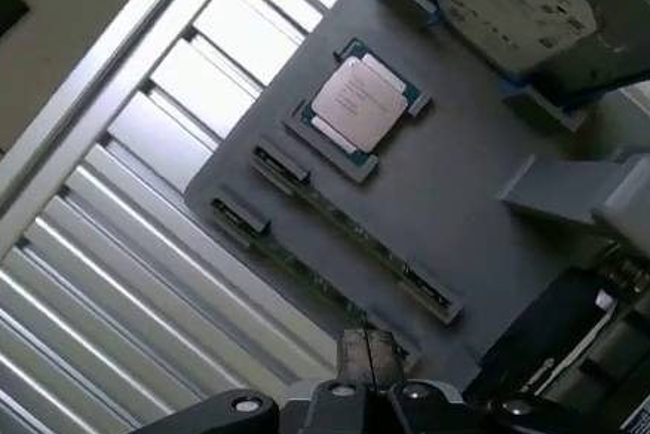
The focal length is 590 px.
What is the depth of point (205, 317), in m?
0.347
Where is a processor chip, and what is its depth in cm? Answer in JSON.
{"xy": [358, 103], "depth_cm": 31.7}
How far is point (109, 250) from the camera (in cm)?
34.7
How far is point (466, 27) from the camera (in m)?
0.307
